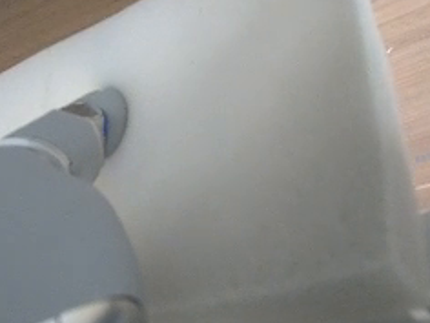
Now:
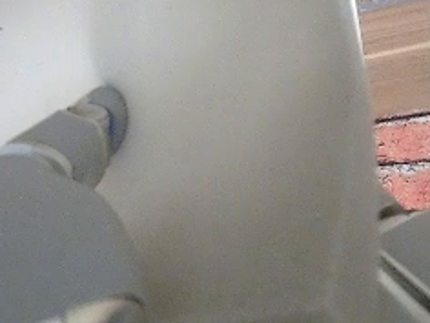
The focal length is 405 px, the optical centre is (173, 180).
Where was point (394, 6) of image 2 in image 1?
out of view
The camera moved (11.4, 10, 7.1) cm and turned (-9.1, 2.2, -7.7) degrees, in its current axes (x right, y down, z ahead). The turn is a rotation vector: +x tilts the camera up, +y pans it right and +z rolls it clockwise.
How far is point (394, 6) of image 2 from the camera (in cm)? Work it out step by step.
Match in image 1: out of view, so can't triangulate
Depth ≈ 42.6 cm
